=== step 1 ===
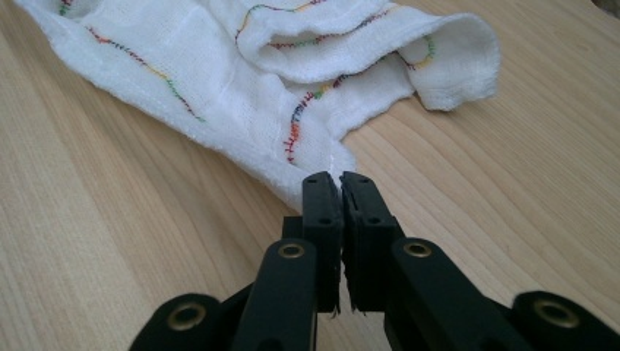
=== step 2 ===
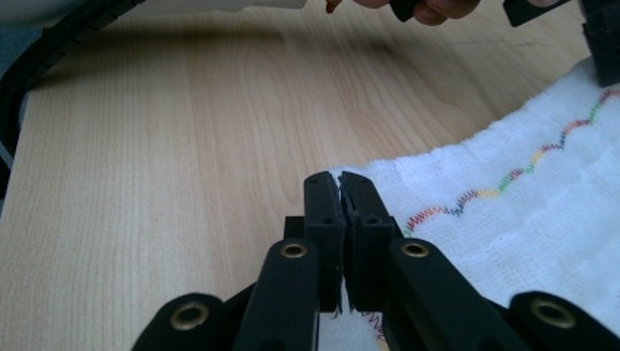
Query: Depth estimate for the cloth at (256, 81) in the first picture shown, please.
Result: 17.1 cm
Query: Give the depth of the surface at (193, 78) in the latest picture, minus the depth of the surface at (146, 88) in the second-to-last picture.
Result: 5.2 cm
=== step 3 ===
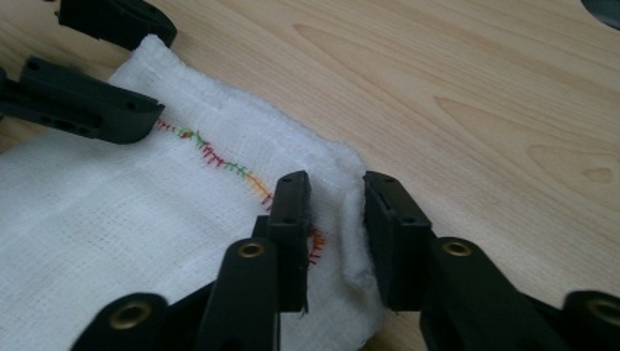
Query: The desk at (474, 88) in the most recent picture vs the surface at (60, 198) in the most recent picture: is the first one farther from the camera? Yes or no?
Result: yes
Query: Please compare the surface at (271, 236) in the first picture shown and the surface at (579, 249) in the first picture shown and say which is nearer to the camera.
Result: the surface at (271, 236) in the first picture shown
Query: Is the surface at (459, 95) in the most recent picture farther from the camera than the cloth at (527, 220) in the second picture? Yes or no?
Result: no
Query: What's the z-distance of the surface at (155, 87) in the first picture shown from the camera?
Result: 15.2 cm
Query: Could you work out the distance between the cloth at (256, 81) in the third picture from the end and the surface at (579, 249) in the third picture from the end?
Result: 18.5 cm
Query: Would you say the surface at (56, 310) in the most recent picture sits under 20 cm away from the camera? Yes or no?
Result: yes
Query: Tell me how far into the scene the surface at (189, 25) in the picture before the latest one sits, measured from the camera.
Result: 22.5 cm
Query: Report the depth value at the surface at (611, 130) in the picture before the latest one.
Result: 19.3 cm
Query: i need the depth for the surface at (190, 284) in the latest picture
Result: 8.4 cm
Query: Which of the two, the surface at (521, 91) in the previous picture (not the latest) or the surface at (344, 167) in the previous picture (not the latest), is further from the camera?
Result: the surface at (521, 91) in the previous picture (not the latest)
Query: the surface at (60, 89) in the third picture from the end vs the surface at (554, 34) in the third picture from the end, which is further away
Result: the surface at (554, 34) in the third picture from the end
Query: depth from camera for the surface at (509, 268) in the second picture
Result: 15.0 cm
